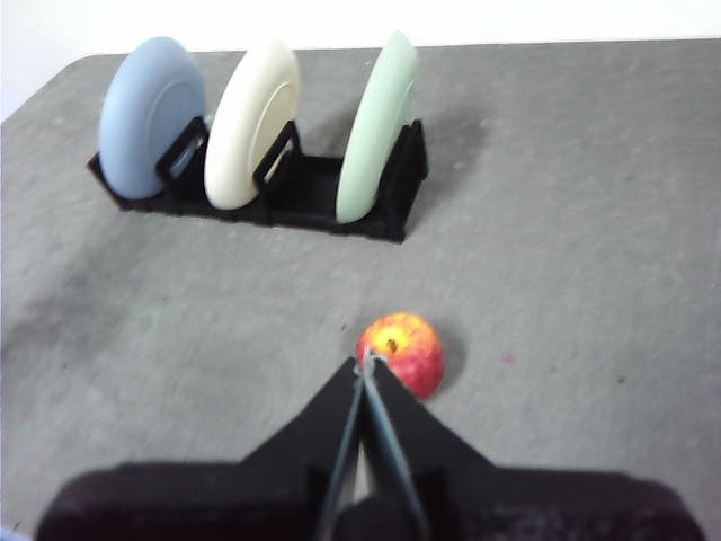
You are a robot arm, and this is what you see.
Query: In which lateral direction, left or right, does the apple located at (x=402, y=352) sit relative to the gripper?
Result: right
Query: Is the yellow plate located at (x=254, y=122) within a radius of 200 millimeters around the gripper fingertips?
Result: no
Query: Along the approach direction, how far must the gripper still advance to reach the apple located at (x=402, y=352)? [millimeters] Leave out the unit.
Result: 236
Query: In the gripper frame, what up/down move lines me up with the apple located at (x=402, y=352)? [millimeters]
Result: 135 down
